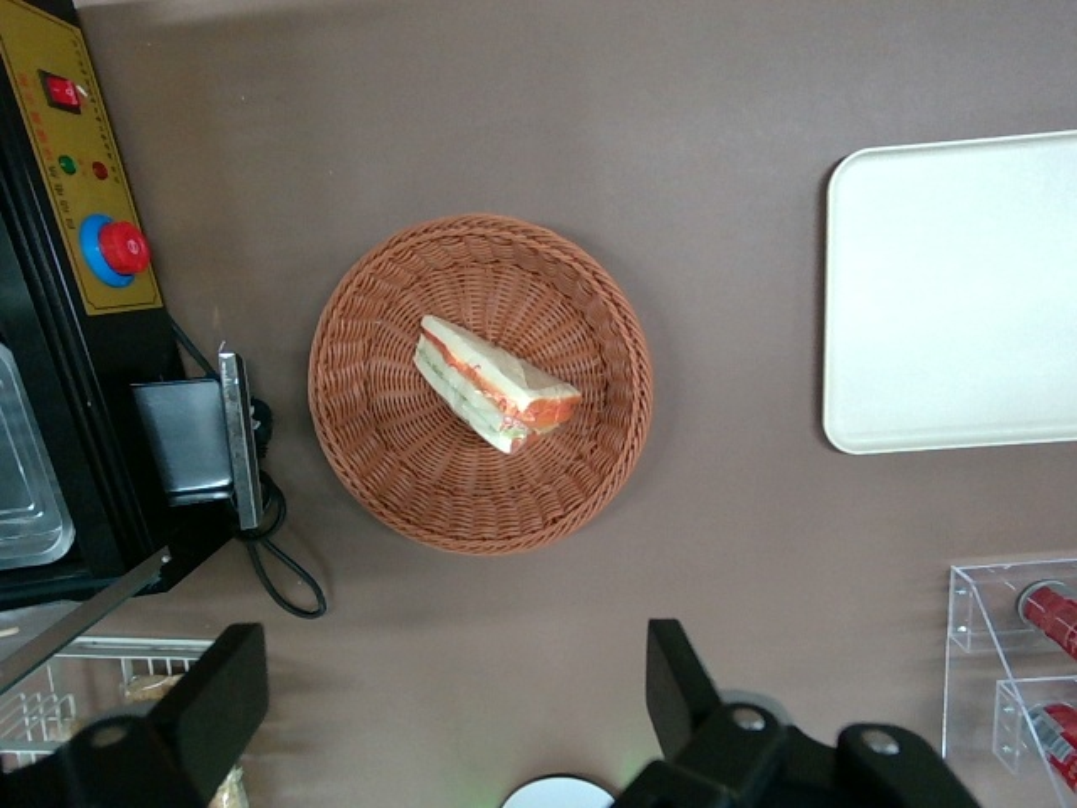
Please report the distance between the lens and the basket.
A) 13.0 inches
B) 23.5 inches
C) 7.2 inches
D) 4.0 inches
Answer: B) 23.5 inches
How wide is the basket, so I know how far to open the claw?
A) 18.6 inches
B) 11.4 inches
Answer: B) 11.4 inches
